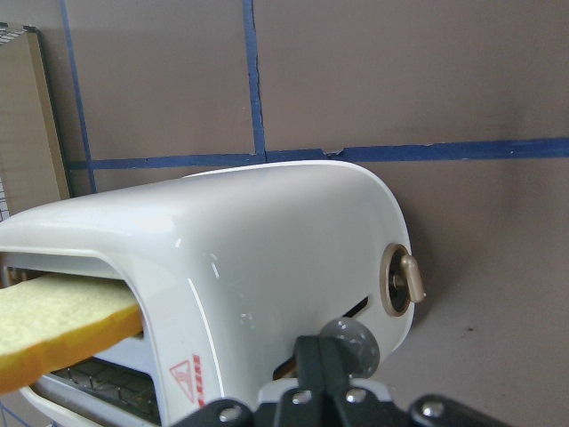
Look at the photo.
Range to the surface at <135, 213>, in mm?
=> The depth is 162 millimetres.
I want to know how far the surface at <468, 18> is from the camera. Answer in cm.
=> Around 21.7 centimetres.
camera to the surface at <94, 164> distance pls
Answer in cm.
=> Its depth is about 44.9 centimetres.
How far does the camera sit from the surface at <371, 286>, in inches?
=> The camera is 8.1 inches from the surface at <371, 286>.
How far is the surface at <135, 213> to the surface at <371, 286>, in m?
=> ~0.117 metres
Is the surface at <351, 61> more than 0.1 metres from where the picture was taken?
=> yes
